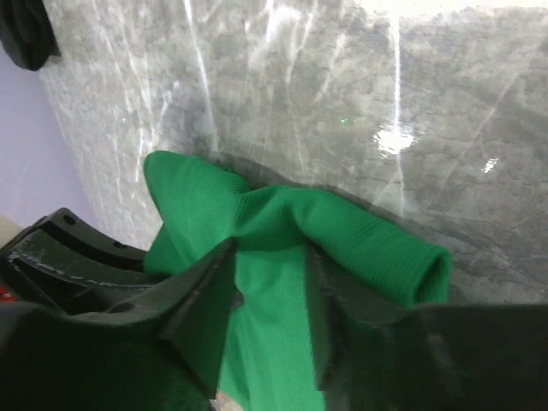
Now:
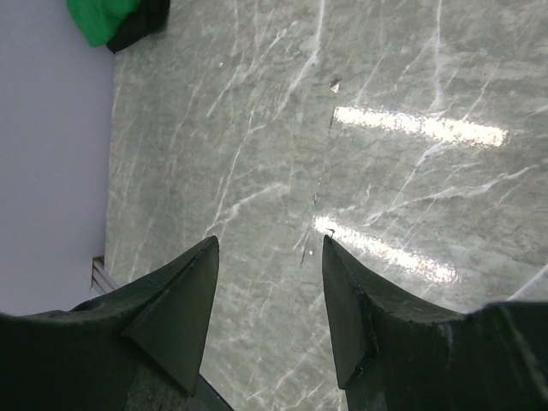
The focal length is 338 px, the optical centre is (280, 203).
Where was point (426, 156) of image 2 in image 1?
hidden
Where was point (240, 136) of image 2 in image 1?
hidden
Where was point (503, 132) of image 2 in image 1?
out of view
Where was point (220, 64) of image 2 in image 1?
[123, 120]
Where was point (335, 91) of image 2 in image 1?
hidden
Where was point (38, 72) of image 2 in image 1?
out of view
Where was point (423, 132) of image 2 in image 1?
hidden
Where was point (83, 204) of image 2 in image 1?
hidden
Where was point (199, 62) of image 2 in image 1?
[103, 108]
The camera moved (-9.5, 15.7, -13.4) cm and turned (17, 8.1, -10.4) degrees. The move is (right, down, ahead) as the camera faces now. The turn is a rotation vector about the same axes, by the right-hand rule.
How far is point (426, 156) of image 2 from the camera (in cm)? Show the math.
In image 1: hidden, so can't triangulate
Depth: about 25.7 cm
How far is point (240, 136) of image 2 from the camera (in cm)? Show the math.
In image 1: hidden, so can't triangulate
Depth: about 39.9 cm
